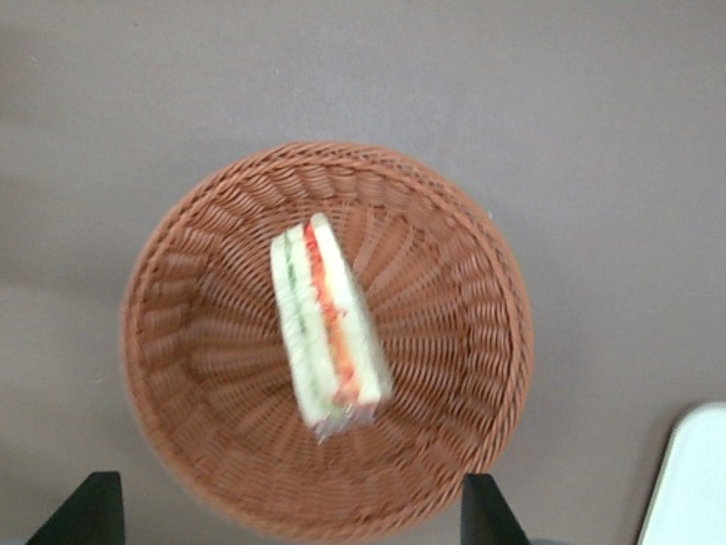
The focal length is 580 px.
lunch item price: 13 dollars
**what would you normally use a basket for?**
it's normally used for holding, serving or carrying things like food.

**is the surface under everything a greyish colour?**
yes, the surface is grey.

**What's the camera's distance to the reddish-brown woven basket at column 172, row 423? Round it. Write numbers in words.**
Forty-two centimetres.

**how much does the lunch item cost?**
it costs 13 dollars.

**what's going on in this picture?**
a wrapped sandwich with red and green filling sits in a round brown woven basket on a grey surface, with dark gripper tips at the bottom and part of a pale object at the lower right.

**From the camera, how far is the surface at column 346, row 46? Round it. Write numbers in words.**
Forty-three centimetres.

